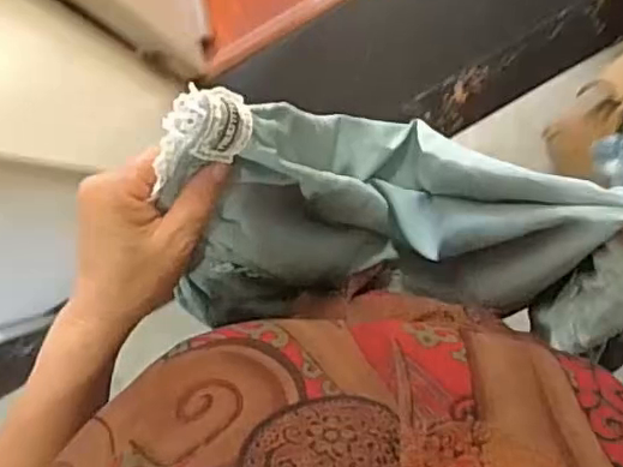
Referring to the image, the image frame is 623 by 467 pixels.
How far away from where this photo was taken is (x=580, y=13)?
1.220 m

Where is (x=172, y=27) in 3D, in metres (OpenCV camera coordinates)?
(-0.237, -0.350, 1.204)

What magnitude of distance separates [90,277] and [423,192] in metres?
0.334

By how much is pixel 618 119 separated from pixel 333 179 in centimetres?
62.0

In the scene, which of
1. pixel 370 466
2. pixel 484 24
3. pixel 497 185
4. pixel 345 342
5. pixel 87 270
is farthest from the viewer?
pixel 484 24

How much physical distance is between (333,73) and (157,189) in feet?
3.121

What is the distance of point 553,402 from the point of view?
1.038 ft

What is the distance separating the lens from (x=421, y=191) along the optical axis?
25.21 inches

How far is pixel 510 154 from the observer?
1.293 m

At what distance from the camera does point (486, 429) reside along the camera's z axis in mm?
307

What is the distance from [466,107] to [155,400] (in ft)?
3.597

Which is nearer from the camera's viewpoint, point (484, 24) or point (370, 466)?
point (370, 466)

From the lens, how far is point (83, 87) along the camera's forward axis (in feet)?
2.420

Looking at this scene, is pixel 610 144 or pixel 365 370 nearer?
pixel 365 370

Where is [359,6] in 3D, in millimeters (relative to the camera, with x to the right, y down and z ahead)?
(87, -407, 1267)

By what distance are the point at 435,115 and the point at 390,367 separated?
1.043 meters

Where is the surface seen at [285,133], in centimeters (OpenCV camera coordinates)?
(-1.6, -6.2, 43.7)

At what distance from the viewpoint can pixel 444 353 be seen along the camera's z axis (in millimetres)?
341

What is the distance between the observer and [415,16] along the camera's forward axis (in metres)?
1.285

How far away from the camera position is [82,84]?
29.05 inches

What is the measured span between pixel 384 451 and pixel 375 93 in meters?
1.097

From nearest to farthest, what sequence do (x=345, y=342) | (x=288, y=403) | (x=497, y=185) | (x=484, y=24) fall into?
(x=288, y=403)
(x=345, y=342)
(x=497, y=185)
(x=484, y=24)

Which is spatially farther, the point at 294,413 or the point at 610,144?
the point at 610,144
